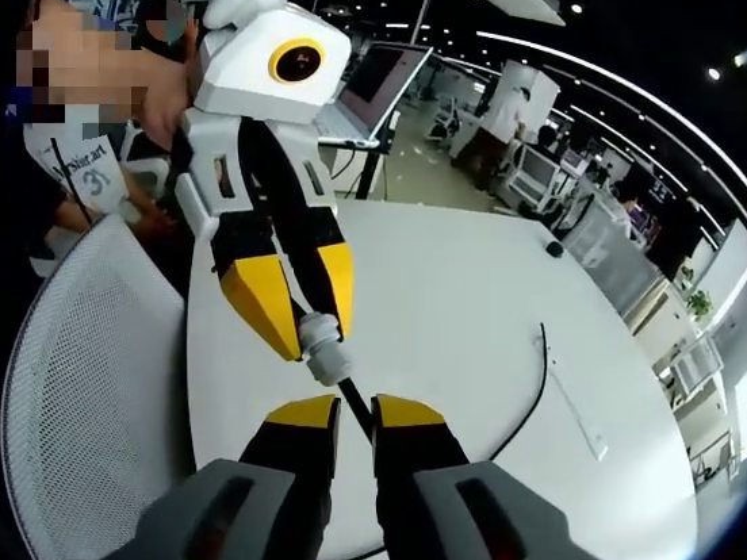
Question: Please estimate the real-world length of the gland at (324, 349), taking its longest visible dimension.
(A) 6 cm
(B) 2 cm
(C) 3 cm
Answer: C

